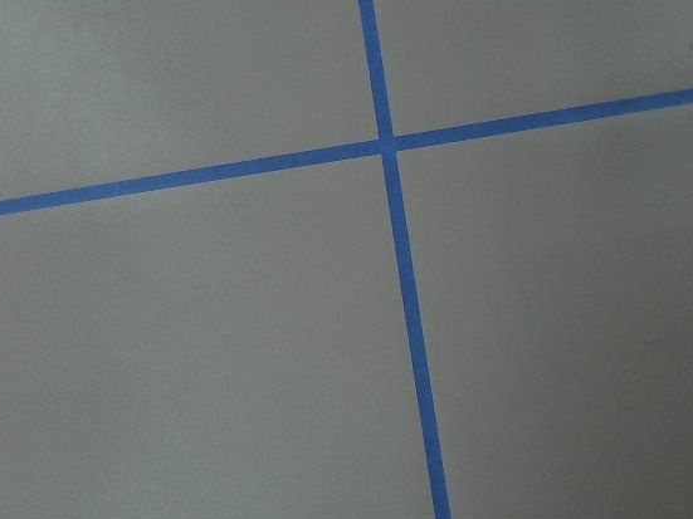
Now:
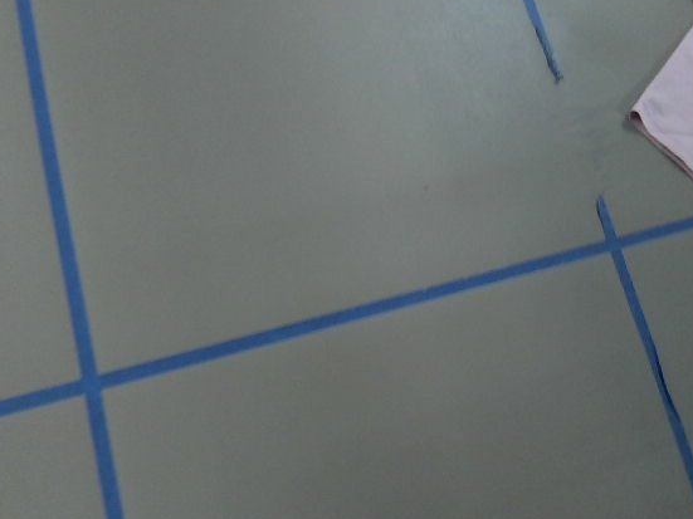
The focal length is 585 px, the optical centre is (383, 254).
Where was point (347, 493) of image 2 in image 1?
[631, 286]
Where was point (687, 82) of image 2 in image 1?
out of view
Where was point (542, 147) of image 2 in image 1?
out of view
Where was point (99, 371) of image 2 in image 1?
[395, 134]
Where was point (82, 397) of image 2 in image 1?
[379, 155]
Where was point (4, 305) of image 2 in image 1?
[313, 64]
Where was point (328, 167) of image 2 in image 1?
out of view
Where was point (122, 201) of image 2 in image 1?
out of view
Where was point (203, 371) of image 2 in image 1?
[492, 144]
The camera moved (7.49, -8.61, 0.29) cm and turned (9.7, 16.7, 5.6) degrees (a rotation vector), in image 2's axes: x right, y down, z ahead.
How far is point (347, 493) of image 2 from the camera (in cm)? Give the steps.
Same point in image 1: (631, 286)
Lens distortion: small
Corrected for the turn = (631, 286) rotated by (-9.7, -16.7, -5.6) degrees = (457, 366)
Disparity in y = 366 - 493 = -127 px
Pixels from centre = 366 - 254 = 112 px
Depth = (focal length * move down - pixels from centre * move ahead) / disparity = (585 * (-8.61) - 112 * 0.29) / (-127) = (-5036.85 - 32.48) / (-127) = -5069.33 / (-127) = 39.9 cm
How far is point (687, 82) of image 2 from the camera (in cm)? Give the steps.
Same point in image 1: out of view, so can't triangulate
Estimated depth ~ 53.6 cm
